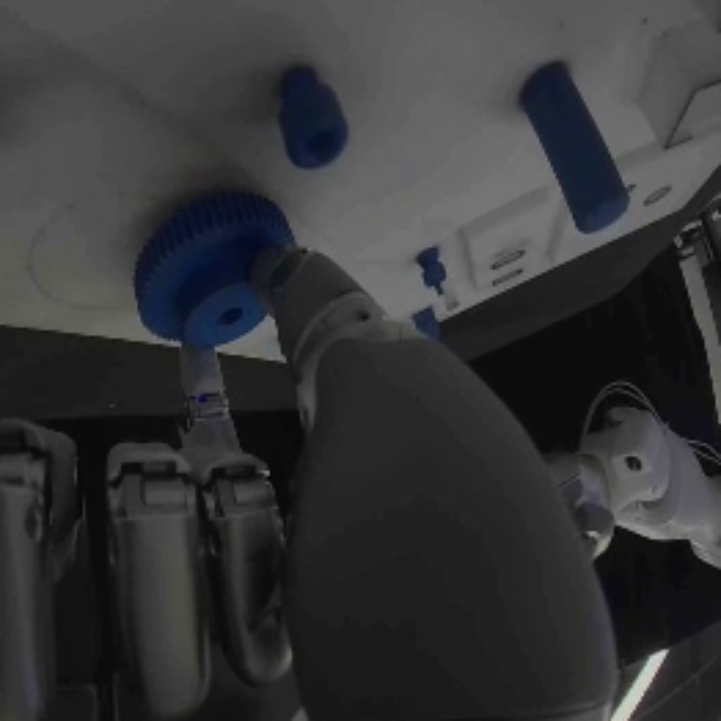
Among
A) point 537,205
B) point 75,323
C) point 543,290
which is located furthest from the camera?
point 543,290

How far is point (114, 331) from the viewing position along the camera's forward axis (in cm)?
15.5

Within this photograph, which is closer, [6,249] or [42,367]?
[6,249]

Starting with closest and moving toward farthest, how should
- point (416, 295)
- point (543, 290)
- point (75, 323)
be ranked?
point (75, 323), point (416, 295), point (543, 290)

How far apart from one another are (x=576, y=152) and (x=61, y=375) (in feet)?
0.823

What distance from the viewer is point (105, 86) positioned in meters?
0.062

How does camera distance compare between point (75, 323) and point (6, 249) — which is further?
point (75, 323)

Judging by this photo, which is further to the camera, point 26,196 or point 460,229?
point 460,229

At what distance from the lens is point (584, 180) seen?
86mm

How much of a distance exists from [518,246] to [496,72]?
0.156 metres

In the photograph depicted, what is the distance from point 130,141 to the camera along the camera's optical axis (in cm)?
7.8

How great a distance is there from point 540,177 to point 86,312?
0.726ft

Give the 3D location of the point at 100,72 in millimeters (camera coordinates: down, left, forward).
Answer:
(-52, 53, 59)

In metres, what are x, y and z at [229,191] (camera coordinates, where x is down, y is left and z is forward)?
(-0.046, 0.042, 0.113)

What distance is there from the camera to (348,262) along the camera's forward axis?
0.625 feet

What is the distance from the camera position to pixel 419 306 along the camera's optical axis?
30.2cm

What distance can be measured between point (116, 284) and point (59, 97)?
79 millimetres

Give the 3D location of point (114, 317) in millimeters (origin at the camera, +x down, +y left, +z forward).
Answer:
(-18, 111, 144)

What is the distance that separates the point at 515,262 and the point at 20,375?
324 mm

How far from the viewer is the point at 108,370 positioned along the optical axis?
19.2 cm

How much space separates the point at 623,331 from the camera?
4.119ft

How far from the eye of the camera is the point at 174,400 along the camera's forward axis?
11.62 inches

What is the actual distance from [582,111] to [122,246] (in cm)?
14.7
